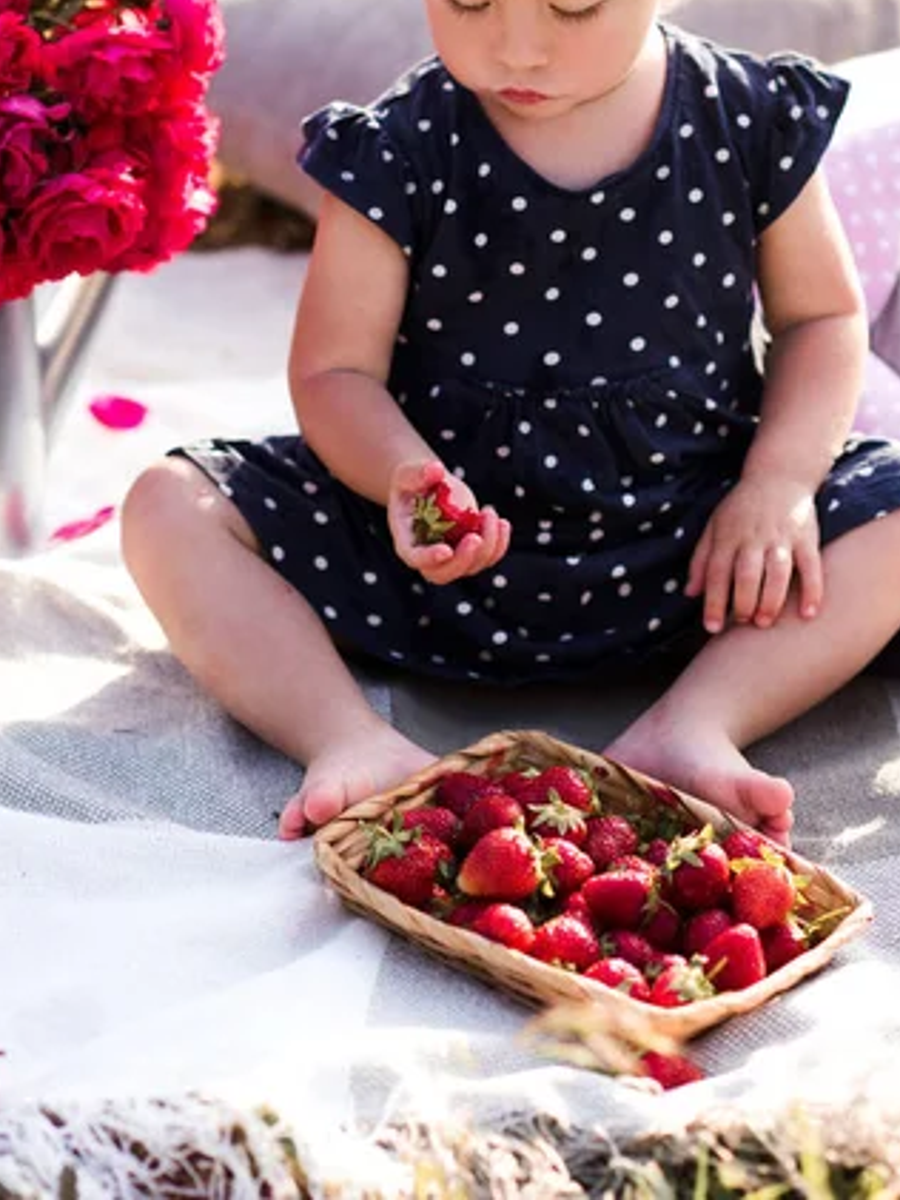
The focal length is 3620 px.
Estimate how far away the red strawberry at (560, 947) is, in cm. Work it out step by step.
Opposite edges: (534, 932), (600, 954)
Real size ≈ 2.5 cm
Size in pixels = sqrt((600 - 534)^2 + (954 - 932)^2) = 70 px
Depth = focal length * real size / size in pixels = 3620 * 2.5 / 70 = 129.3 cm
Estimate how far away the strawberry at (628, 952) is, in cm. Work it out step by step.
Opposite edges: (604, 935), (659, 963)
Real size ≈ 2.3 cm
Size in pixels = sqrt((659 - 604)^2 + (963 - 935)^2) = 62 px
Depth = focal length * real size / size in pixels = 3620 * 2.3 / 62 = 134.3 cm
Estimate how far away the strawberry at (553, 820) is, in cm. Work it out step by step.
Opposite edges: (526, 822), (586, 822)
Real size ≈ 2.3 cm
Size in pixels = 586 - 526 = 60 px
Depth = focal length * real size / size in pixels = 3620 * 2.3 / 60 = 138.8 cm
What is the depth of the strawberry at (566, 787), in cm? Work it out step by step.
Opposite edges: (532, 782), (594, 794)
Real size ≈ 2.4 cm
Size in pixels = sqrt((594 - 532)^2 + (794 - 782)^2) = 63 px
Depth = focal length * real size / size in pixels = 3620 * 2.4 / 63 = 137.9 cm
